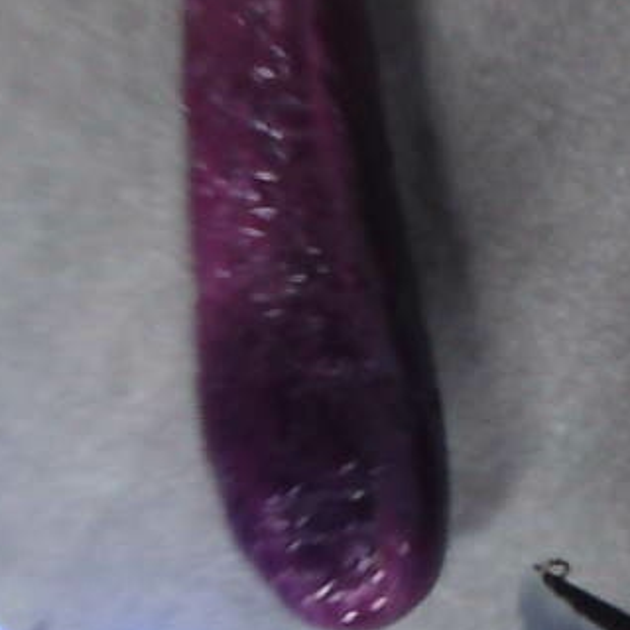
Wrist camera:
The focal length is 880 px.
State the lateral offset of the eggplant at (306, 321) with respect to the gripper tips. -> Right by 1.5 centimeters
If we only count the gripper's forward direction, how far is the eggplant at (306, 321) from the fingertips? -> About 3.3 centimeters
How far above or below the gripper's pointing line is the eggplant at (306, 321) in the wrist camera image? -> Up by 3.2 centimeters
